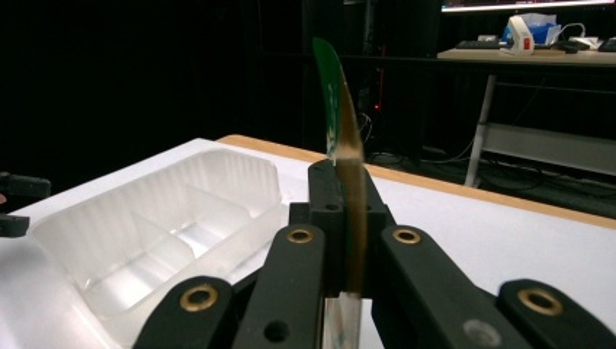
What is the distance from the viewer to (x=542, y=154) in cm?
143.7

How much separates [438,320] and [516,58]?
1.185m

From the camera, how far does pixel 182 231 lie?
42.8 cm

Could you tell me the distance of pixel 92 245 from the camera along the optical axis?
0.346 meters

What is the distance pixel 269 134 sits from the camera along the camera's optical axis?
5.841ft

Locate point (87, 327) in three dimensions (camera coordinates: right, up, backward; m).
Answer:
(-0.211, -0.148, -0.301)

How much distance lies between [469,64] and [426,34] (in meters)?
0.628

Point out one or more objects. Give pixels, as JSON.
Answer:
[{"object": "pouch", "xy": [342, 137]}, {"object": "tray", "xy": [159, 218]}]

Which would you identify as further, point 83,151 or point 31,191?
point 83,151

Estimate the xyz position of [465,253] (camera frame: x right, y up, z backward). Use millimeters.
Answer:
(179, -90, -356)

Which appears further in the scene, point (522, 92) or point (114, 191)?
point (522, 92)

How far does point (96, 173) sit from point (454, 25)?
1.760 meters

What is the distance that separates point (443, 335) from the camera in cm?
4.7

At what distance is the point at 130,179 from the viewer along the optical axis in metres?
0.592

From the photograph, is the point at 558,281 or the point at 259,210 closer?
the point at 558,281

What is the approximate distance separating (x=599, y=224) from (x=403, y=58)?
0.839m

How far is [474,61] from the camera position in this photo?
98.2cm

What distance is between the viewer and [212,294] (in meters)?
0.058
